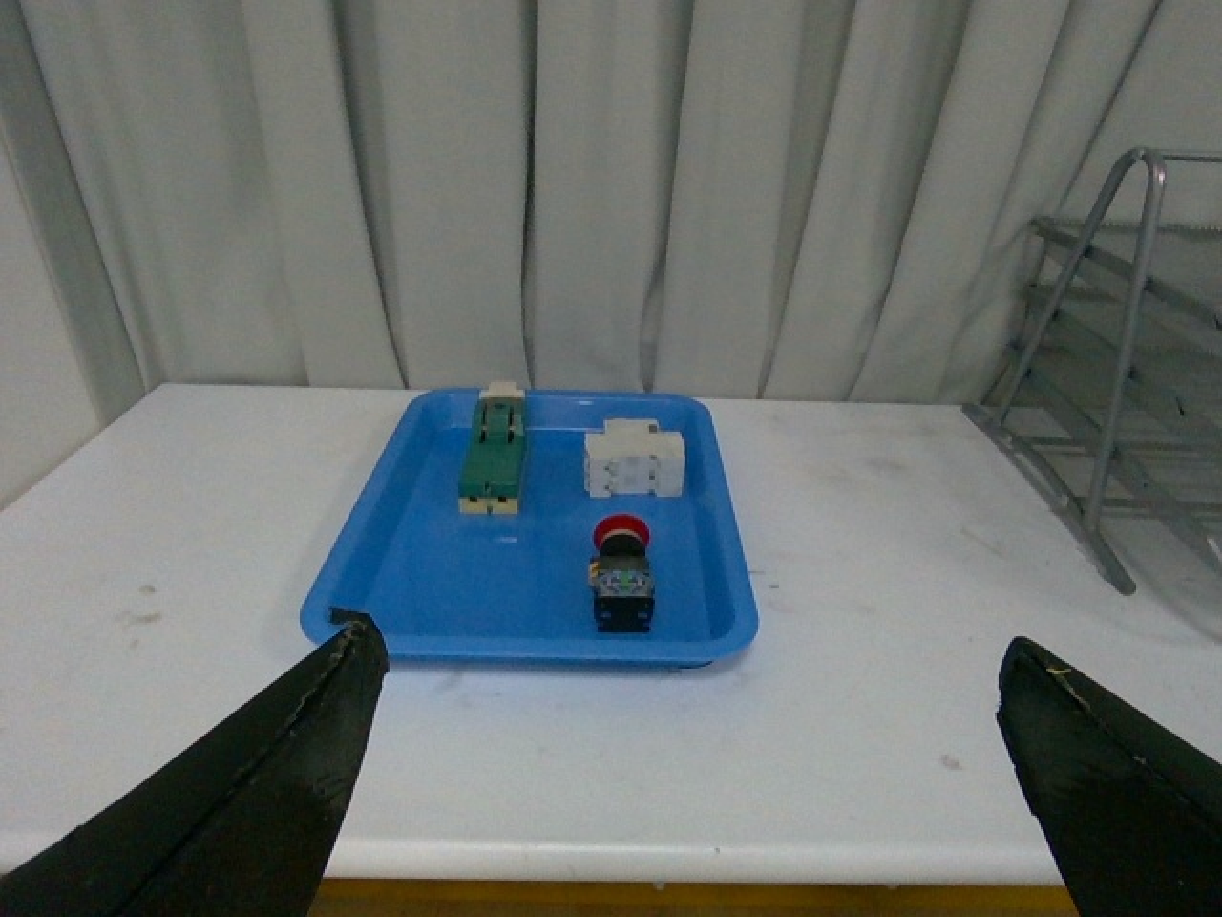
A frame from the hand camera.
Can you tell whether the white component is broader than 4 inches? No.
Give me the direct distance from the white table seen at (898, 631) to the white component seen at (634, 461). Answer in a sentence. The actual distance between the white table and the white component is close to 8.5 inches.
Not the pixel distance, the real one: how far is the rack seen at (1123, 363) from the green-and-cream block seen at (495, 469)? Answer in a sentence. The green-and-cream block lies at a distance from the rack of about 17.3 inches.
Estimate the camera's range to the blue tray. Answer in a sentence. From where the picture was taken, the blue tray is about 19.8 inches away.
